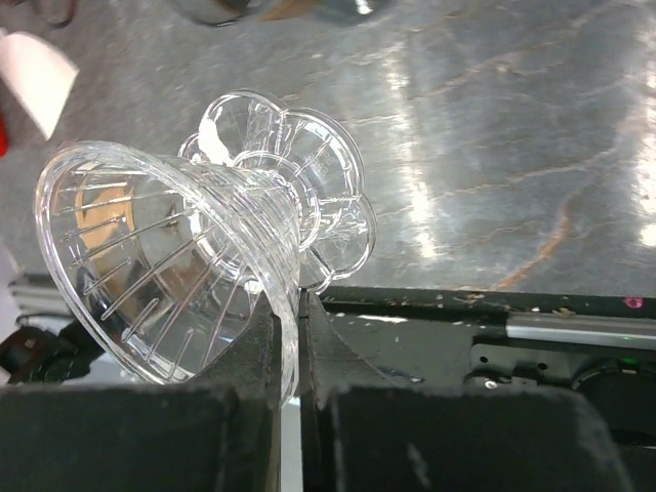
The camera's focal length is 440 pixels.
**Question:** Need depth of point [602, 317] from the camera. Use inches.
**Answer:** 12.3

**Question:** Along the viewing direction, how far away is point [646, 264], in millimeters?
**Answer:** 276

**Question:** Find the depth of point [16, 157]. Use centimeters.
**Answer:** 56.8

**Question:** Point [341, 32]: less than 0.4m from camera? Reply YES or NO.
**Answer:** YES

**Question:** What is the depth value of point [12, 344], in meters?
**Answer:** 0.515

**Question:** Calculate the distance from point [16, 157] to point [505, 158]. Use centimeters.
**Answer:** 60.8

